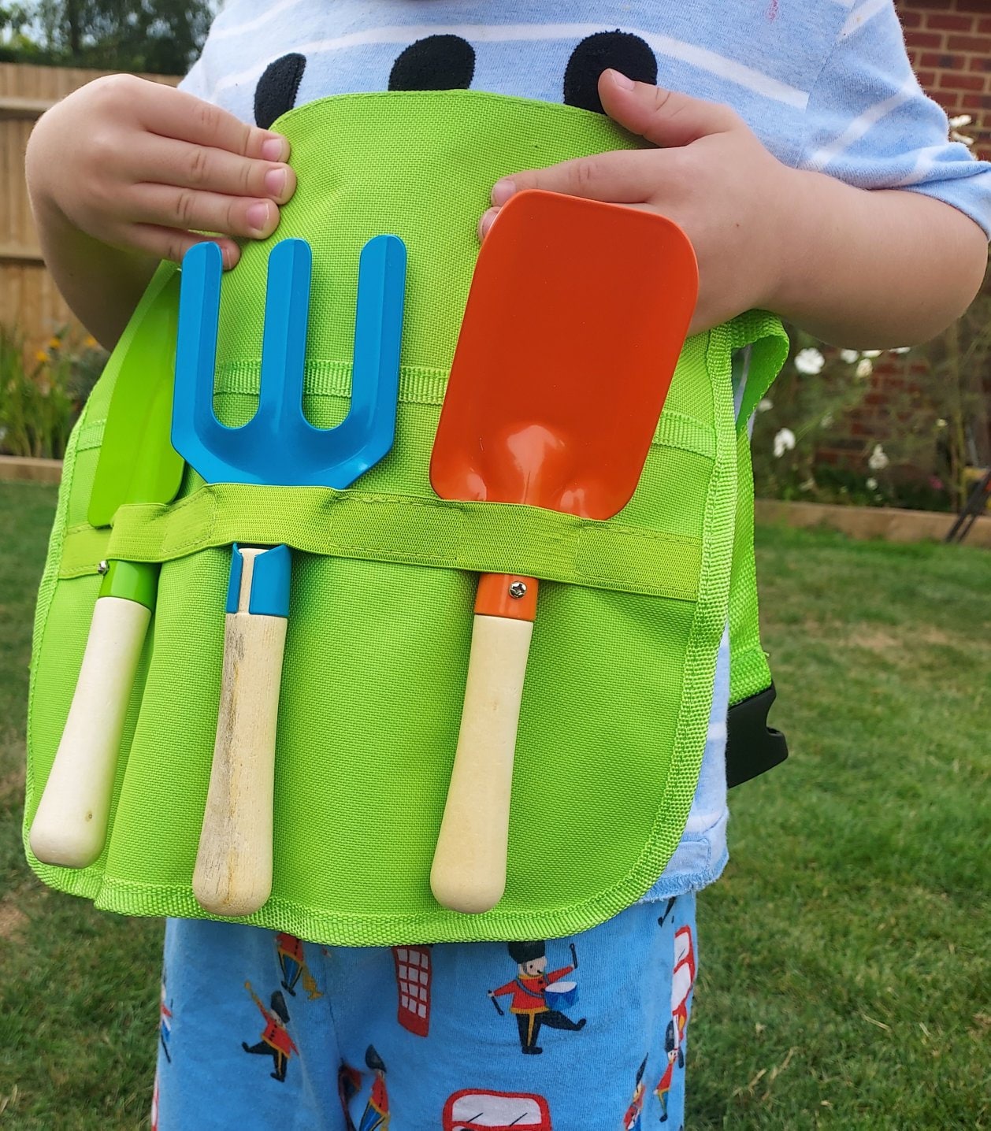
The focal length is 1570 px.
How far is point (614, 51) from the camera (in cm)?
49.4
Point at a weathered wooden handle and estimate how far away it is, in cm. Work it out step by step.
Location: (243, 765)
Endpoints: (230, 914), (261, 551)
Span in pixels = √((261 − 230)² + (914 − 551)²) = 364 px
Real span ≈ 10.4 cm
Depth = focal length × real span / span in pixels = 1570 × 10.4 / 364 = 44.9 cm
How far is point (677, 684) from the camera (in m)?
0.481
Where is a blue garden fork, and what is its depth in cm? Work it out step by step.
Location: (269, 569)
Endpoints: (223, 914), (302, 241)
Span in pixels = √((302 − 223)² + (914 − 241)²) = 678 px
Real span ≈ 20.3 cm
Depth = focal length × real span / span in pixels = 1570 × 20.3 / 678 = 47.0 cm
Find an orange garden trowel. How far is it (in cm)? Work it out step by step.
Location: (543, 446)
Endpoints: (447, 905), (599, 204)
Span in pixels = √((599 − 447)² + (905 − 204)²) = 717 px
Real span ≈ 20.7 cm
Depth = focal length × real span / span in pixels = 1570 × 20.7 / 717 = 45.3 cm
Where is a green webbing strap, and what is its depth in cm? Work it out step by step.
Location: (395, 537)
Endpoints: (69, 533), (698, 555)
Span in pixels = √((698 − 69)² + (555 − 533)²) = 629 px
Real span ≈ 18.7 cm
Depth = focal length × real span / span in pixels = 1570 × 18.7 / 629 = 46.7 cm
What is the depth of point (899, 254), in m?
0.518
